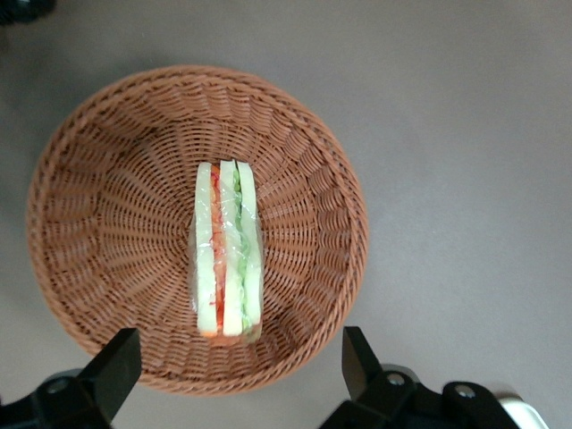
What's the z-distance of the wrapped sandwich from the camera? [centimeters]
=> Approximately 26.6 cm.
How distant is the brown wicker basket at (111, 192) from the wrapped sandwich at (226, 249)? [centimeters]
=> Approximately 14.5 cm.
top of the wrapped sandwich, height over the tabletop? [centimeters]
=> Approximately 11.4 cm.
